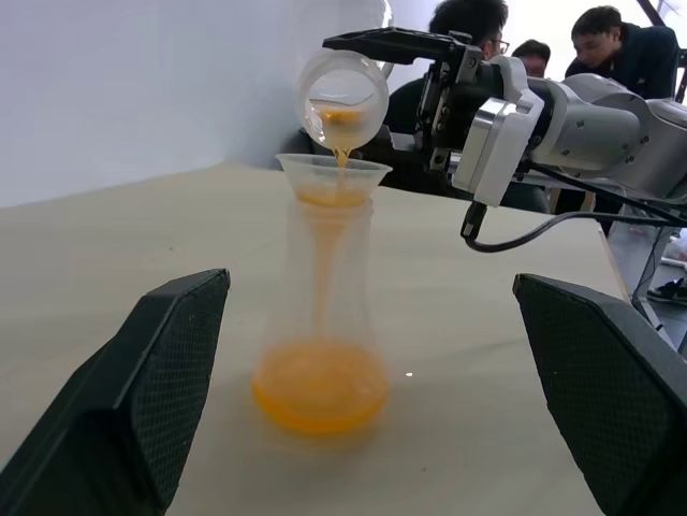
more distant of the spot at (434, 156) / the spot at (557, 364): the spot at (434, 156)
more distant of the spot at (493, 192) / the spot at (629, 454): the spot at (493, 192)
more distant of the spot at (649, 387) / the spot at (558, 415): the spot at (558, 415)
estimated depth of the spot at (160, 313): 0.070 m
spatial distance the spot at (649, 387) to the spot at (558, 415): 0.025 m
3D dist the spot at (160, 313) to the spot at (629, 454): 0.077 m
